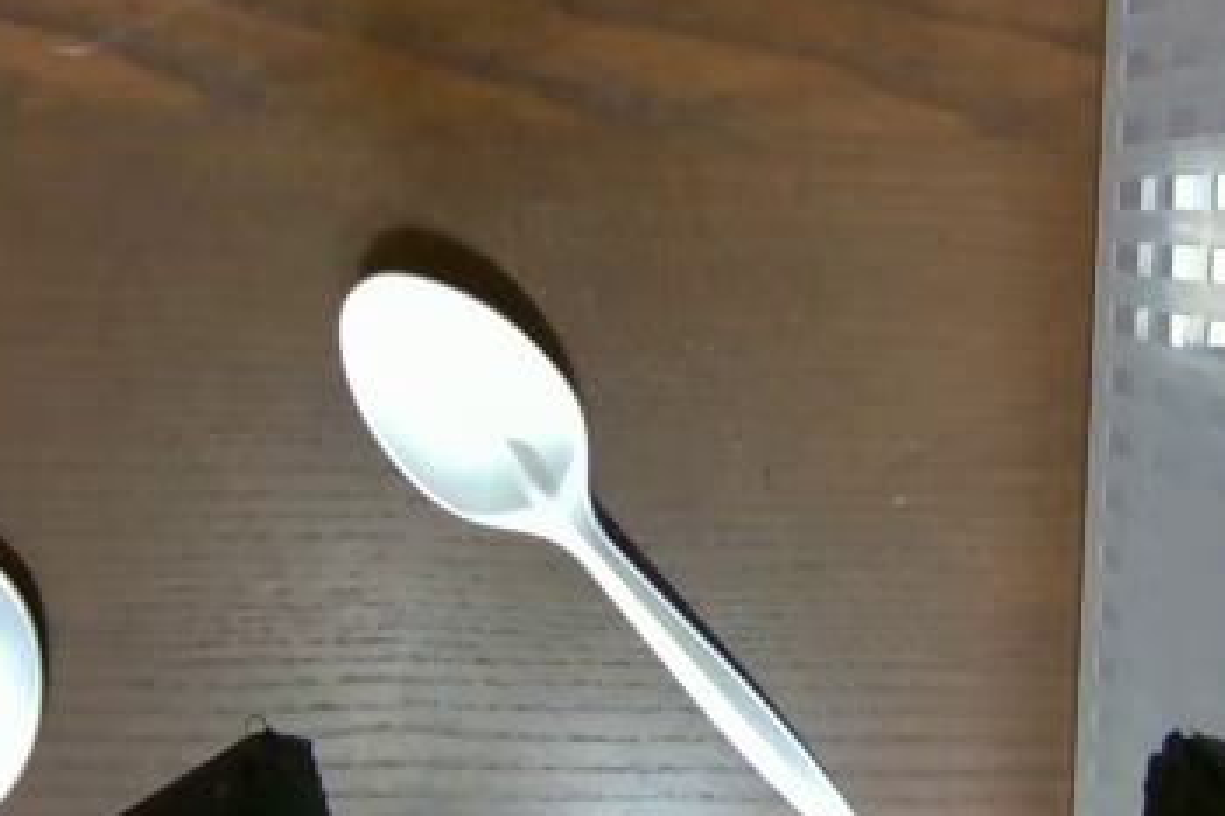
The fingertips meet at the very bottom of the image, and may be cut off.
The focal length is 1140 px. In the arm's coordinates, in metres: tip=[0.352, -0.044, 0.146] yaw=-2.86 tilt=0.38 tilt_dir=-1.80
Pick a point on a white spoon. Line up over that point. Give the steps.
White spoon: at (470, 404)
Spot straight below the gripper: (581, 469)
Offset right in the picture ≈ -0.022 m
Offset up in the picture ≈ 0.015 m
Picture right, in the arm's axes = (cos(yaw), sin(yaw)) = (cos(-2.86), sin(-2.86)) = (-0.961, -0.278)
Picture up, in the arm's axes = (-sin(yaw), cos(yaw)) = (0.278, -0.961)
Move = offset right * picture right + offset up * picture up = -0.022 * (-0.961, -0.278) + 0.015 * (0.278, -0.961) = (0.025, -0.008) m
New position = tip + move = (0.352, -0.044) + (0.025, -0.008) = (0.377, -0.052) m
Length of the move = sqrt(0.025^2 + (-0.008)^2) = 0.026 m
Lined up before the move (within 0.02 m)? 0.026 >= 0.02, so no
